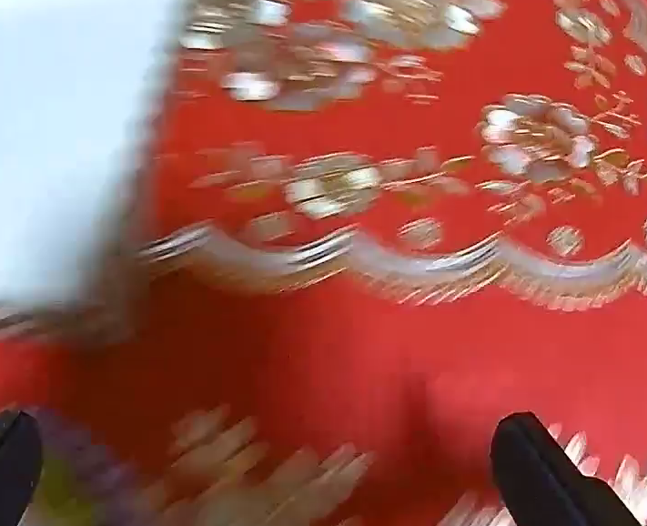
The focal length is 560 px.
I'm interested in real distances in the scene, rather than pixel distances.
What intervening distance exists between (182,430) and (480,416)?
89mm

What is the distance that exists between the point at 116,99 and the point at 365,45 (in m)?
0.111

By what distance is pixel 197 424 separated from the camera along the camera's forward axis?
0.161 metres

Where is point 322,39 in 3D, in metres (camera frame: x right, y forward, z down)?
(0.001, 0.238, -0.100)

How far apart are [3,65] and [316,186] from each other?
186mm

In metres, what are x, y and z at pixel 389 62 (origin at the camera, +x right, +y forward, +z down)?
(0.029, 0.229, -0.085)

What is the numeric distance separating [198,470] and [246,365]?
0.036 metres

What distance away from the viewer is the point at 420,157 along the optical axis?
0.203 metres

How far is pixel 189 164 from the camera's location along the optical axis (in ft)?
0.682

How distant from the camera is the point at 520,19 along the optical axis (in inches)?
9.47

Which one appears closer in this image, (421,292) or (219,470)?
(219,470)

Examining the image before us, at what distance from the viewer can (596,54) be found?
0.751ft

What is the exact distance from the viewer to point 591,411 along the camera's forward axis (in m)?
0.156

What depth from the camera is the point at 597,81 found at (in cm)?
22.0

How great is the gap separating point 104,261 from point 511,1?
22.4 cm

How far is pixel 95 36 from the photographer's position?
0.814 feet

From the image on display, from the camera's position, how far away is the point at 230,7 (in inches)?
10.01

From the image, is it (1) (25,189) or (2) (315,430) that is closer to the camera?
(2) (315,430)

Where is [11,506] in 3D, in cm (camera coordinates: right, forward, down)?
(-5.6, 8.5, 4.6)

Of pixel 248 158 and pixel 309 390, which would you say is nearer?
pixel 309 390

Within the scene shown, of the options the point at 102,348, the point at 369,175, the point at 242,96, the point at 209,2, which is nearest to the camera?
the point at 102,348

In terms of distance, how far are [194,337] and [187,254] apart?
0.102 feet

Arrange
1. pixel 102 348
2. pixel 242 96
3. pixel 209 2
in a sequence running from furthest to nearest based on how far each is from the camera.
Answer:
pixel 209 2 → pixel 242 96 → pixel 102 348
